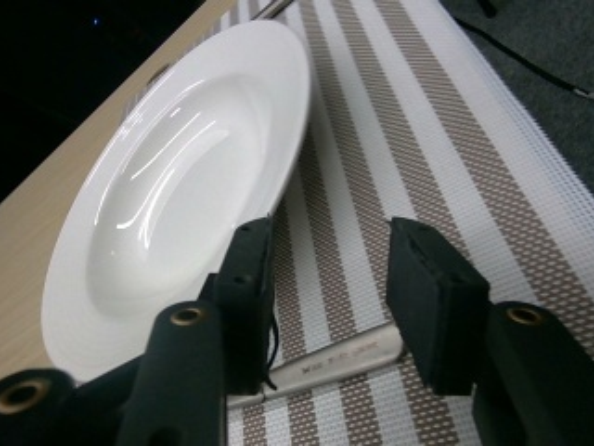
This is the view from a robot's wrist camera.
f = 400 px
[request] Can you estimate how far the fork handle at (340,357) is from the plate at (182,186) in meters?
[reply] around 0.173 m
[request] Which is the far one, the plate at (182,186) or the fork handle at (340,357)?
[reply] the plate
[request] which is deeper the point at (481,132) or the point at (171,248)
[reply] the point at (171,248)
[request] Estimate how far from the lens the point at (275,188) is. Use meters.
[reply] around 0.150 m
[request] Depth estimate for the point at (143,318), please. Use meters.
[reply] around 0.196 m
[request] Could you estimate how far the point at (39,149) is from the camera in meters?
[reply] around 1.530 m
